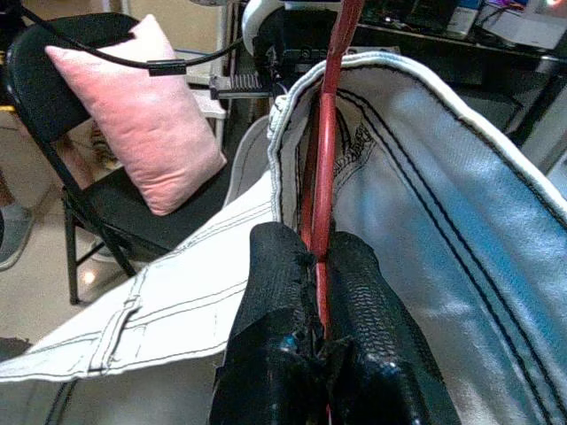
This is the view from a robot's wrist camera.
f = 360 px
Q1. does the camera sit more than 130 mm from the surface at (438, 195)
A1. No.

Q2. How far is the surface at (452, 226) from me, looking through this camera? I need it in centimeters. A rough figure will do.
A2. About 9 cm from the camera.

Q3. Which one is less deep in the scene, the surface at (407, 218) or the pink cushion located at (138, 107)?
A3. Closer: the surface at (407, 218)

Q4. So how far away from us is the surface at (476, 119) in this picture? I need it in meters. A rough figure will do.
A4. Close to 0.07 m.

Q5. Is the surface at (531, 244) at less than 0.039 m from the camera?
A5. No.

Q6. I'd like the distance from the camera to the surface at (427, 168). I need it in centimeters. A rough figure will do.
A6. Depth: 9 cm.

